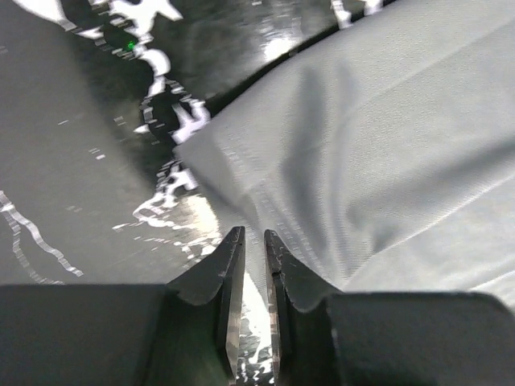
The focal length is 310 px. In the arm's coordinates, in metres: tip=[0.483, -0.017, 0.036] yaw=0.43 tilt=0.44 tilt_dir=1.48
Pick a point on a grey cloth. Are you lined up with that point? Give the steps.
Grey cloth: pixel (368, 150)
Going straight down, the gripper lands at: (247, 216)
Error right in the picture ~ 0.066 m
Error up in the picture ~ 0.031 m
Picture right, in the arm's axes = (cos(yaw), sin(yaw)) = (cos(0.43), sin(0.43)) = (0.909, 0.417)
Picture up, in the arm's axes = (-sin(yaw), cos(yaw)) = (-0.417, 0.909)
Move = error right * picture right + error up * picture up = 0.066 * (0.909, 0.417) + 0.031 * (-0.417, 0.909) = (0.047, 0.056) m
Target = tip + move = (0.483, -0.017) + (0.047, 0.056) = (0.530, 0.039) m
Length of the move = sqrt(0.047**2 + 0.056**2) = 0.073 m
Lined up (within 0.02 m)? 0.073 >= 0.02, so no
